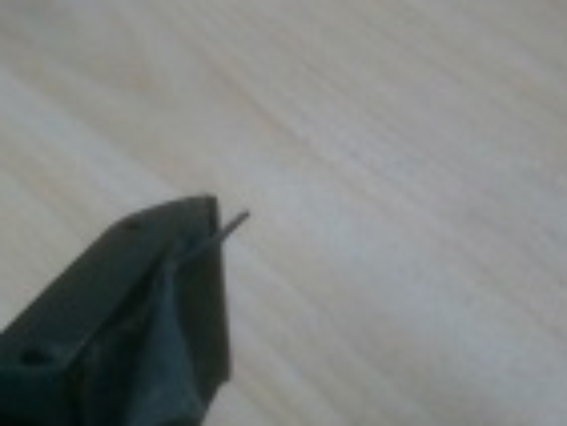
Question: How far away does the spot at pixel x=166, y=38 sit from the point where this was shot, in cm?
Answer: ~18.5 centimeters

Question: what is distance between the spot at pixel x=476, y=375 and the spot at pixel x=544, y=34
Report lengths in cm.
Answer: ~6.9 centimeters

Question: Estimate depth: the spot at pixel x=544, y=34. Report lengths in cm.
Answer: ~15.8 centimeters

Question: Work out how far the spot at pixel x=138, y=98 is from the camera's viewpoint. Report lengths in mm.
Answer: ~179 millimeters

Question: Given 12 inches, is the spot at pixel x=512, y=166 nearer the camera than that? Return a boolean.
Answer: true

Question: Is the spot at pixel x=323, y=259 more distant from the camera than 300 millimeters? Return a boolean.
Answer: false

